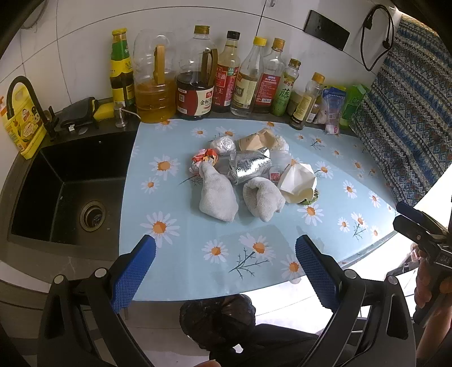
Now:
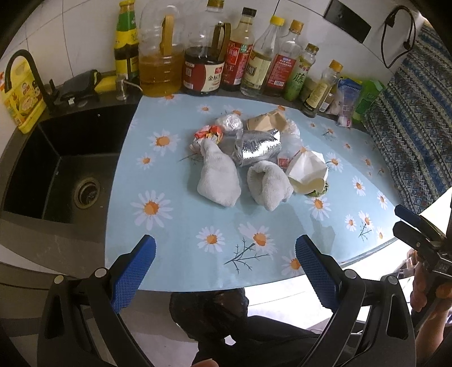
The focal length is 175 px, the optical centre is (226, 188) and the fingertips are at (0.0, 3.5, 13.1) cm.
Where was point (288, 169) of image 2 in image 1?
[279, 182]
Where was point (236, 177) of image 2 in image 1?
[233, 194]
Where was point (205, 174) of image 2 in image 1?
[205, 194]
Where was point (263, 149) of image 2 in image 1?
[255, 167]
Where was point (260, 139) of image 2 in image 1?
[251, 158]
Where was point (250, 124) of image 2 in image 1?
[242, 144]
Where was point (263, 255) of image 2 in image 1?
[263, 261]
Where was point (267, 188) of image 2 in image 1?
[261, 202]
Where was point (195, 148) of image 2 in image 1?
[194, 171]
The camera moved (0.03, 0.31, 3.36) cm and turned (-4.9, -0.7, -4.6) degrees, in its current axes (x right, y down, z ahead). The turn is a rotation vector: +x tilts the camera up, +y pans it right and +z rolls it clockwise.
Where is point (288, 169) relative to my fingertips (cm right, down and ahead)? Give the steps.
Same point in image 1: (279, 182)
Lens distortion: small
With the camera's turn undone = (279, 182) rotated by (4.9, 0.7, 4.6) degrees = (283, 171)
Disparity in x = 283 − 288 = -5 px, too small to triangulate
Depth by eye ≈ 30.3 cm
Right of the camera ≈ 11.1 cm
Down from the camera ≈ -3.5 cm
Offset = (right, down, depth) − fingertips = (11.1, -3.5, 30.3) − (0.0, 3.5, 13.1) = (11.1, -7.0, 17.2) cm
Between the fingers? no
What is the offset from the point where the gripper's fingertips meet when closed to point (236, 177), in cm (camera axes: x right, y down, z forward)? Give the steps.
Same point in image 1: (233, 194)
Lens distortion: small
With the camera's turn undone = (233, 194) rotated by (4.9, 0.7, 4.6) degrees = (235, 180)
Disparity in y = 180 − 177 = 3 px, too small to triangulate
Depth by eye ≈ 26.7 cm
Right of the camera = (x − centre x) × depth / focal length = (236 − 226) × 26.7 / 175 = 1.5 cm
Down from the camera = (y − centre y) × depth / focal length = (177 − 188) × 26.7 / 175 = -1.7 cm
Offset = (right, down, depth) − fingertips = (1.5, -1.7, 26.7) − (0.0, 3.5, 13.1) = (1.5, -5.2, 13.6) cm
Between the fingers? no
